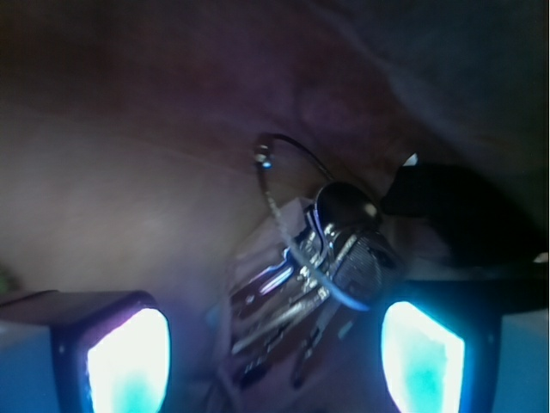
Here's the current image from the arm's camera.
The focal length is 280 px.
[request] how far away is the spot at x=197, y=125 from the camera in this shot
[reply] Approximately 3 inches.
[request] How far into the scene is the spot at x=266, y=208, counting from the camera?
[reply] 3 inches from the camera.
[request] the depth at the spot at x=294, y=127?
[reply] I'd estimate 3 inches.
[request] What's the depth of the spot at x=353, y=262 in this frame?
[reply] 3 inches, roughly.
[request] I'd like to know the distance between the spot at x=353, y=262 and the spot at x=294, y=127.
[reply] roughly 2 inches
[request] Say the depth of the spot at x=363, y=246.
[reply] Around 3 inches.
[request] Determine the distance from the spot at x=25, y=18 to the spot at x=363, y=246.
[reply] 4 inches
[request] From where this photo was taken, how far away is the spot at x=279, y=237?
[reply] That's 3 inches.
